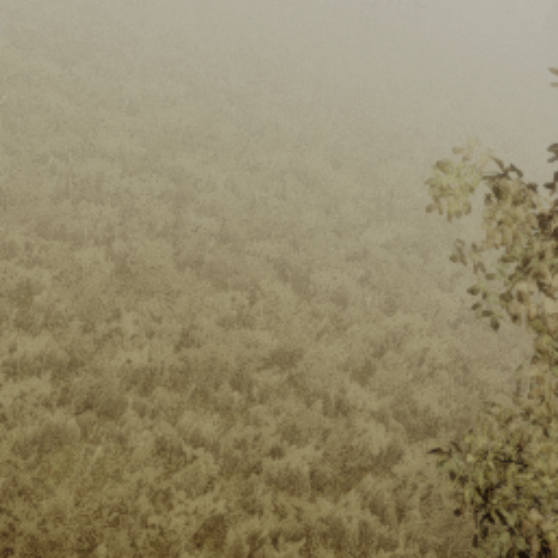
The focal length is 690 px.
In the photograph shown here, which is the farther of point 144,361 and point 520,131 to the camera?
point 520,131

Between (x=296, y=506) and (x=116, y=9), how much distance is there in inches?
595

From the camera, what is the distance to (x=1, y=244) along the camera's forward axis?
365 inches

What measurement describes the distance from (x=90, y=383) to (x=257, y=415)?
1.69 m

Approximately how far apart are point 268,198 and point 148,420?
5.69 meters

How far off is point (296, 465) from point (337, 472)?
41 centimetres

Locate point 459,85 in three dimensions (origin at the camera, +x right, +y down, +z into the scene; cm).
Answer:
(616, -661, 2253)

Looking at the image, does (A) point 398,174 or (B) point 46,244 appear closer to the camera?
(B) point 46,244

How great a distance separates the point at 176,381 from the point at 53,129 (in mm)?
5509

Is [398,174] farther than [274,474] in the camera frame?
Yes

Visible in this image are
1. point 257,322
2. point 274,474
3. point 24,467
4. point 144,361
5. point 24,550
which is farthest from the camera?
point 257,322

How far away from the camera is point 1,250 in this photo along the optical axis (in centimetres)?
931

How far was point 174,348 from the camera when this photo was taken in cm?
869

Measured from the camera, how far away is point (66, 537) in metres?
6.24

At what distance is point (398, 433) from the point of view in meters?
7.88

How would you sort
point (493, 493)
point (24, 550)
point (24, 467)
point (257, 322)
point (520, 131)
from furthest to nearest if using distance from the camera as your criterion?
point (520, 131), point (257, 322), point (24, 467), point (24, 550), point (493, 493)

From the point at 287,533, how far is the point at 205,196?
577 cm

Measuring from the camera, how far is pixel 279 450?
7.52 meters

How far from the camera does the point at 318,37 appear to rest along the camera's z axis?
23132mm

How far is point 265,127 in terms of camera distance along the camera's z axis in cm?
1463

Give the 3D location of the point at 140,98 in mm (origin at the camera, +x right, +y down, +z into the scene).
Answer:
(-2525, -3503, 13929)

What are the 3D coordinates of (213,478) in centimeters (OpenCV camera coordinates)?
(-55, 191, 722)
